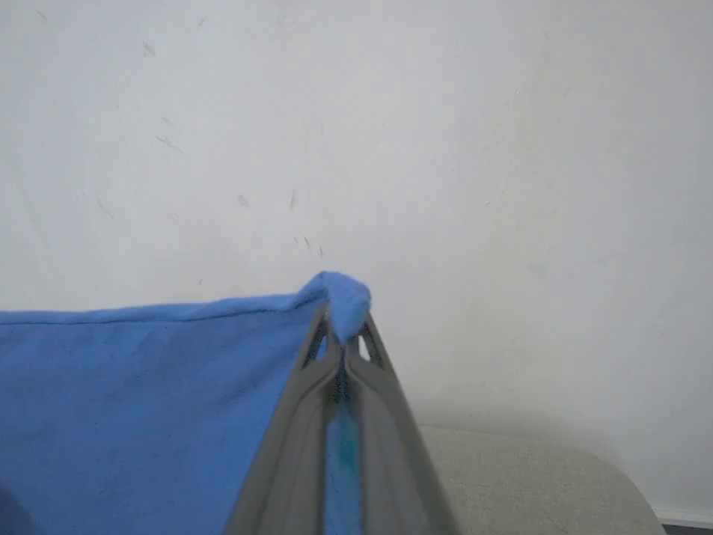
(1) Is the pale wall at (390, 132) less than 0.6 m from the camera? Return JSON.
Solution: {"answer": true}
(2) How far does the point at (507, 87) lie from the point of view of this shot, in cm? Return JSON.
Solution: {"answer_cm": 34.6}
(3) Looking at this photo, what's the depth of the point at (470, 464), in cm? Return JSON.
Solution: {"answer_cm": 43.8}
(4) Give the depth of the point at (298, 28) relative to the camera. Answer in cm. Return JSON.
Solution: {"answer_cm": 34.4}
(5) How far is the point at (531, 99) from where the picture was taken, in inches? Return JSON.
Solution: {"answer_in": 13.7}
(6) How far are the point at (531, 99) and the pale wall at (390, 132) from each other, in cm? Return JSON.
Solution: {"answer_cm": 13.4}
